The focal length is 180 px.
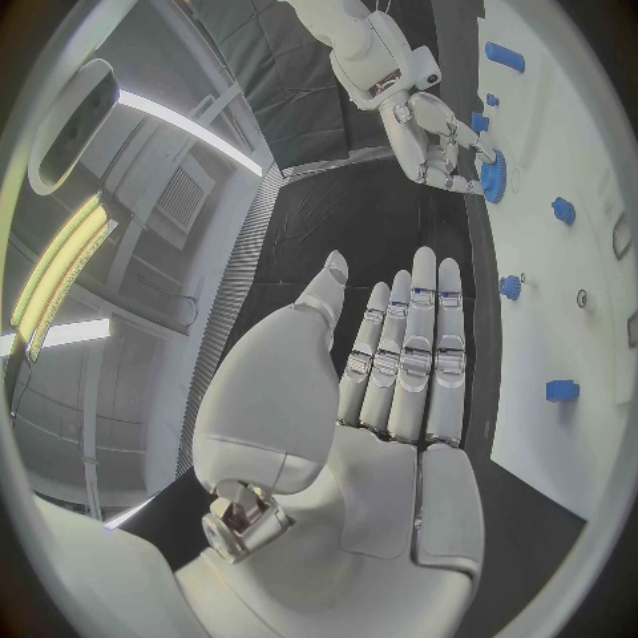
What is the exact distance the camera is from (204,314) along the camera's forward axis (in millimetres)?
1546

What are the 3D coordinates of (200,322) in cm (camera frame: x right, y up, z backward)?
(-119.5, -1.5, -154.1)

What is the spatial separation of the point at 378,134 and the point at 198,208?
201.9 centimetres

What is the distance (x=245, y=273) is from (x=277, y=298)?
1.635 feet

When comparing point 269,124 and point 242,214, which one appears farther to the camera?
point 242,214

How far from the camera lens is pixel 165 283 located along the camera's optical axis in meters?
1.513

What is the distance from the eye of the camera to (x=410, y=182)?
79.7cm

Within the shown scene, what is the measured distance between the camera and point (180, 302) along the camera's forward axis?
5.251 ft

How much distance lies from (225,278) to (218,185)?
1.179 meters

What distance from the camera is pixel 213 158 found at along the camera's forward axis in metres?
1.721

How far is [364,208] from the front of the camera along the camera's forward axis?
0.920 metres

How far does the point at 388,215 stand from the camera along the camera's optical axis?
0.825 meters

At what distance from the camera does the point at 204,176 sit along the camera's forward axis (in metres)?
1.680

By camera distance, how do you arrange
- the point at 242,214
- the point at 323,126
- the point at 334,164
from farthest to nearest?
the point at 242,214 → the point at 334,164 → the point at 323,126

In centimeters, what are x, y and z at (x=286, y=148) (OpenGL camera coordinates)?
(-27.1, 105.1, -113.2)

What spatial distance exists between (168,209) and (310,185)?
1.596 metres

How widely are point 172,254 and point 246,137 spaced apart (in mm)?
1619

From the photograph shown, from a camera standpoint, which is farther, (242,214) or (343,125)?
(242,214)

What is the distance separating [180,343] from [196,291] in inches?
18.56

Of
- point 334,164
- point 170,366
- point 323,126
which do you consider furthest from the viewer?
point 170,366

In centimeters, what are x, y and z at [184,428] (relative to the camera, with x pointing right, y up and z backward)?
(-128.7, -81.0, -128.6)

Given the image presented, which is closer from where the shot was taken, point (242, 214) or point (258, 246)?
point (258, 246)

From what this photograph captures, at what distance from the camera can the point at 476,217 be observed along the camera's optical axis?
0.265 m
